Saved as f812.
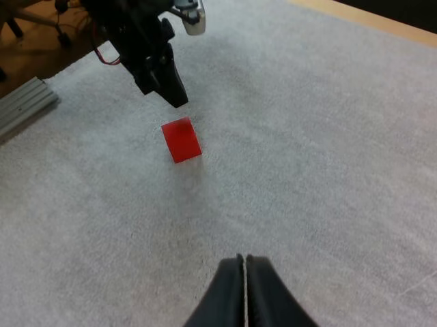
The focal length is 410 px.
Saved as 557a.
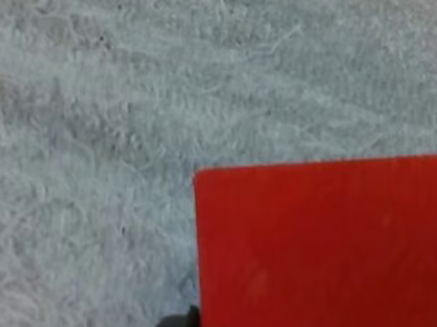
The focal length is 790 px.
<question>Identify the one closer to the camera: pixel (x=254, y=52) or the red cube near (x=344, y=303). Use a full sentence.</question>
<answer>Comparing pixel (x=254, y=52) with the red cube near (x=344, y=303), the nearer to the camera is the red cube near (x=344, y=303).</answer>
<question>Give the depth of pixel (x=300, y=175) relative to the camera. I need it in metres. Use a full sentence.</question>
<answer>From where the picture was taken, pixel (x=300, y=175) is about 0.117 m away.</answer>
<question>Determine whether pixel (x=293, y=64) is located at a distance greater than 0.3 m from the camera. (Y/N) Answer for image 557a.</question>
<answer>N</answer>
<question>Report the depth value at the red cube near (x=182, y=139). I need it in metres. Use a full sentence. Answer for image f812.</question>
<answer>The red cube near (x=182, y=139) is at a depth of 0.542 m.</answer>
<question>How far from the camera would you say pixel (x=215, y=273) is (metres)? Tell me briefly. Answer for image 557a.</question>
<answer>Pixel (x=215, y=273) appears at a camera distance of 0.111 m.</answer>
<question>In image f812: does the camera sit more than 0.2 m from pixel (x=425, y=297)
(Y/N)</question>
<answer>Y</answer>
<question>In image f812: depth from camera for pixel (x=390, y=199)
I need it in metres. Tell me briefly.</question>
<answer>From the lens, pixel (x=390, y=199) is about 0.473 m away.</answer>
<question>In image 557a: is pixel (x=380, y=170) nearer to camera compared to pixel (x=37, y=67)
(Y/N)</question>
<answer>Y</answer>
